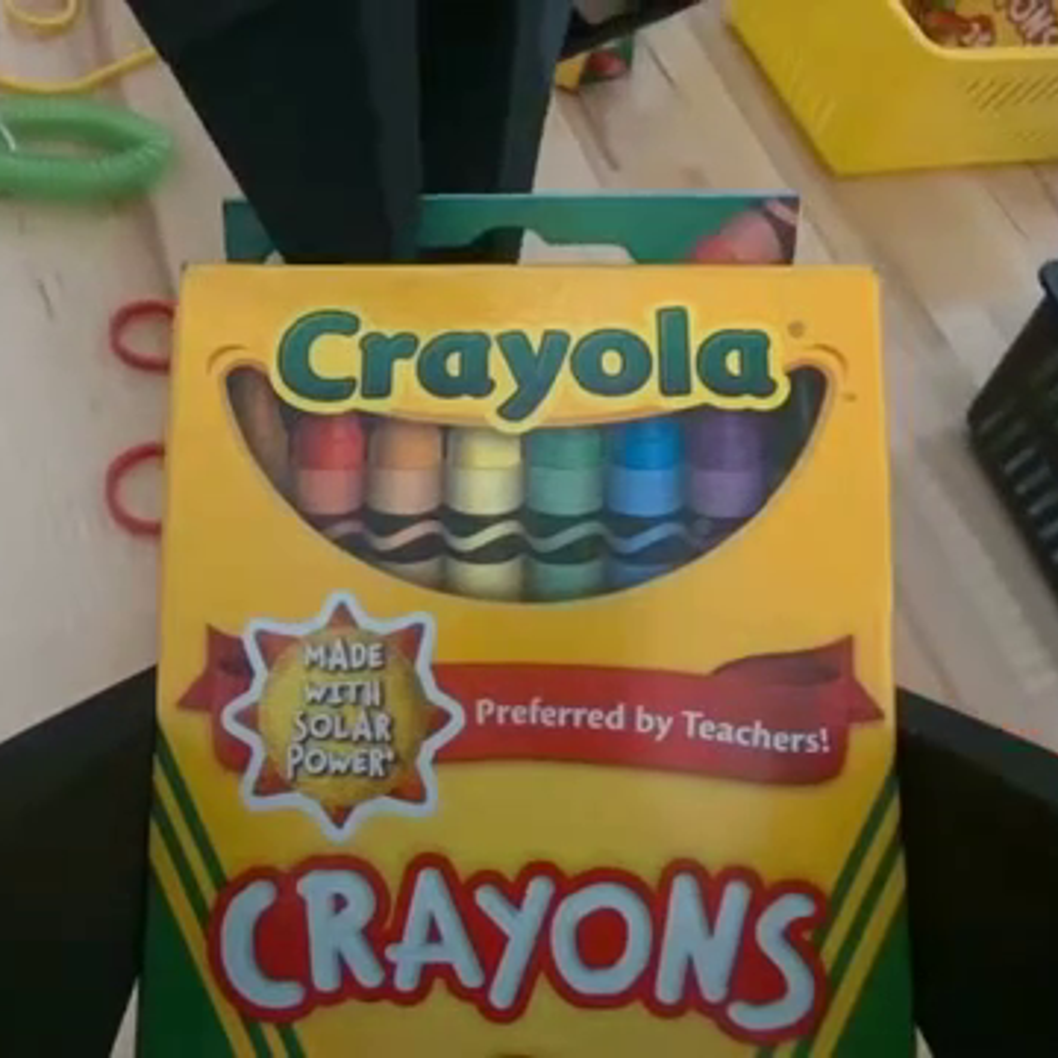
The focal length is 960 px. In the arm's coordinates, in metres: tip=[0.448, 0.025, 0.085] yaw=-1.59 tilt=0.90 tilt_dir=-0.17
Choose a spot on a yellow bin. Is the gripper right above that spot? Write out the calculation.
Yellow bin: at (997, 74)
Where the gripper would land: (523, 698)
Offset right in the image ≈ 0.173 m
Offset up in the image ≈ 0.225 m
Image right, in the arm's axes = (cos(yaw), sin(yaw)) = (cos(-1.59), sin(-1.59)) = (-0.019, -1.000)
Image up, in the arm's axes = (-sin(yaw), cos(yaw)) = (1.000, -0.019)
Move = offset right × image right + offset up × image up = 0.173 × (-0.019, -1.000) + 0.225 × (1.000, -0.019) = (0.222, -0.177) m
New position = tip + move = (0.448, 0.025) + (0.222, -0.177) = (0.670, -0.152) m
Distance to move = √(0.222² + (-0.177)²) = 0.284 m
Lined up (within 0.02 m)? 0.284 ≥ 0.02, so no
